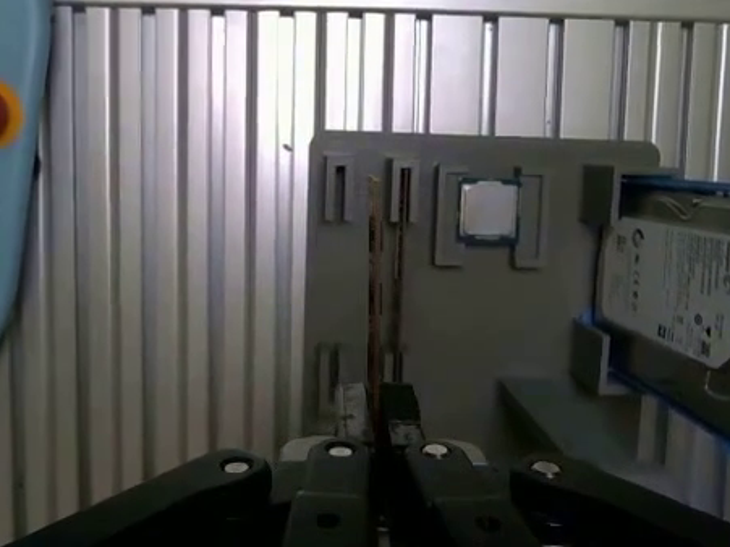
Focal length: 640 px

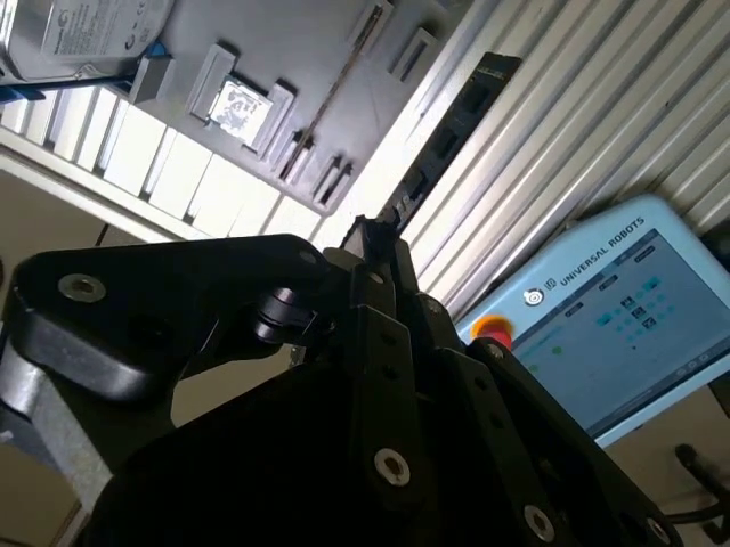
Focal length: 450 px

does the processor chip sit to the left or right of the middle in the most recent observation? left
